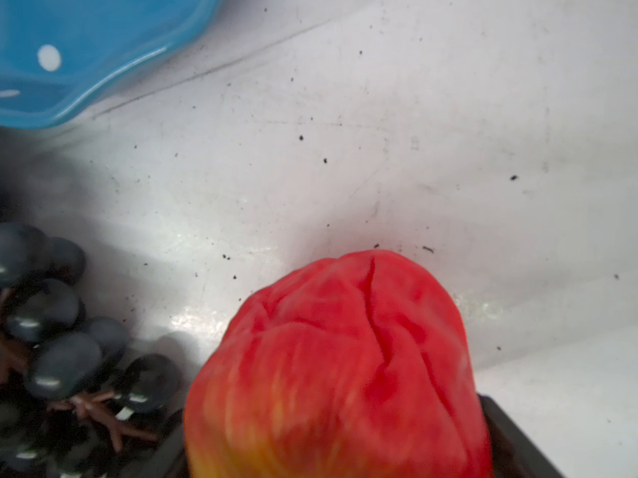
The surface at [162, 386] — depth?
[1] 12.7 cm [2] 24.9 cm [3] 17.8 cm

1

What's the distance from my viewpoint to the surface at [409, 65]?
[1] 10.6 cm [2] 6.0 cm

1

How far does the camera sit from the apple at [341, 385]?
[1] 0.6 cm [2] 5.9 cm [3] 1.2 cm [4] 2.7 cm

2

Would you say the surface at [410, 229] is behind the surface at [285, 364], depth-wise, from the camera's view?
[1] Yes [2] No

1

